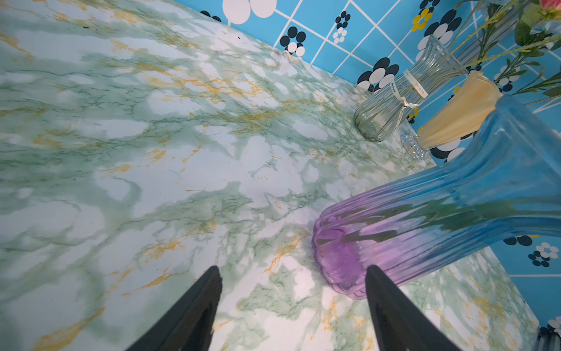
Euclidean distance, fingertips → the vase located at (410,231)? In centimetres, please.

11.9 cm in a straight line.

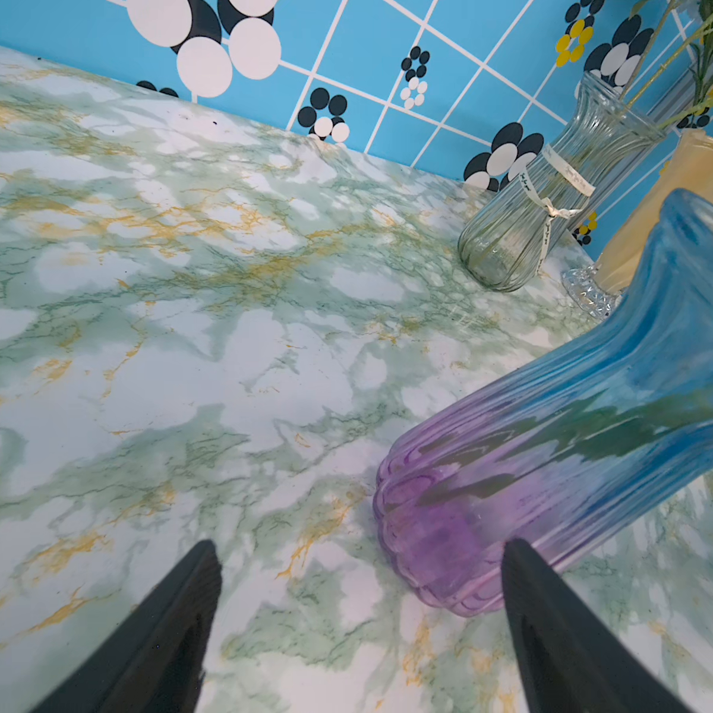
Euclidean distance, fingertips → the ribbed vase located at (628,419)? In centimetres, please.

12.2 cm in a straight line.

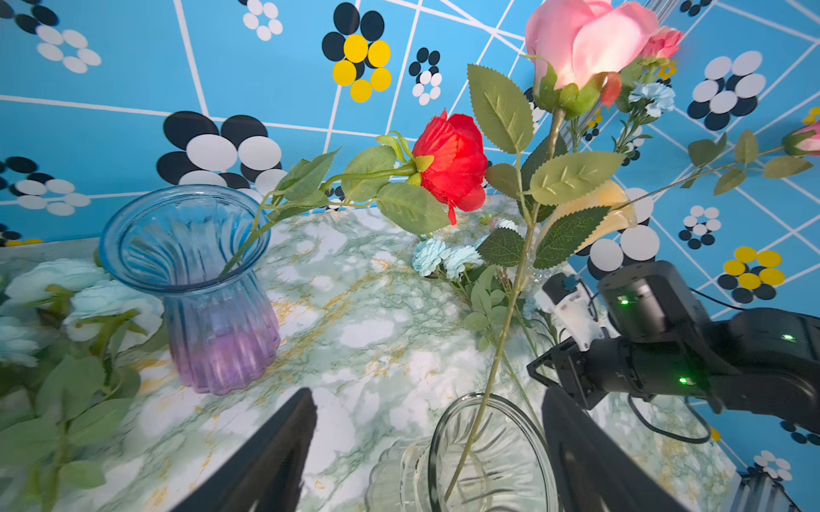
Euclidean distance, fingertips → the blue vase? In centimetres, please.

19.0 cm in a straight line.

